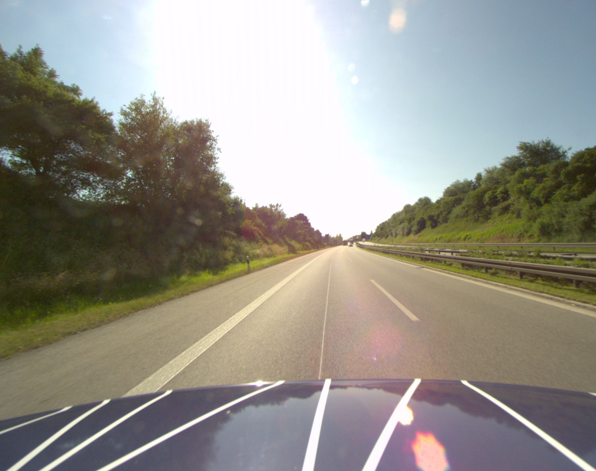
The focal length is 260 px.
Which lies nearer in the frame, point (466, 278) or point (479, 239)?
point (466, 278)

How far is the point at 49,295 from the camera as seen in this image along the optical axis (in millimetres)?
9030

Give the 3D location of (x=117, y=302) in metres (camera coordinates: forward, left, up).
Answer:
(9.97, 6.19, -2.38)

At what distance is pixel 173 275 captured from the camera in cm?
1532

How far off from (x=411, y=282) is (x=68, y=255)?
13.2 m

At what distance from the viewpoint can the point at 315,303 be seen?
738 centimetres

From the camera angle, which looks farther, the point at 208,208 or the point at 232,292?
the point at 208,208

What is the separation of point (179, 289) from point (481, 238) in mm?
45557

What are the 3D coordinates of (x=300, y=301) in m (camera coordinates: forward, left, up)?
(7.80, -0.10, -1.96)

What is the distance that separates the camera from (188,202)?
85.3ft

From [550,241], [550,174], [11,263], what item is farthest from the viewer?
[550,174]

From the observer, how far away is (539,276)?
6606mm

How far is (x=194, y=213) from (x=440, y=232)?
199 ft

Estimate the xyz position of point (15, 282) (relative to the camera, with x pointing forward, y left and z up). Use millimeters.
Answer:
(8968, 8368, -1461)

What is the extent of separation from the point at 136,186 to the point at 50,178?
6.34 meters

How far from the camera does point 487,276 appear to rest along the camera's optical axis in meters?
9.88

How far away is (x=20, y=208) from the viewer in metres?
12.4

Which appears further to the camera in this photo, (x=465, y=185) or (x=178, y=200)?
(x=465, y=185)

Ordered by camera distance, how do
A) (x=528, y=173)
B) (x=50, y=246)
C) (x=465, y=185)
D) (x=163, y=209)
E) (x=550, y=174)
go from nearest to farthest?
(x=50, y=246) < (x=163, y=209) < (x=550, y=174) < (x=528, y=173) < (x=465, y=185)

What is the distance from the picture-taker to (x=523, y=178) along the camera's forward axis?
3735 centimetres

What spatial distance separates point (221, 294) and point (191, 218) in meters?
17.2

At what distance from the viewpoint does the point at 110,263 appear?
12279mm

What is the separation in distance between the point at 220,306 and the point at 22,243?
8.50 metres
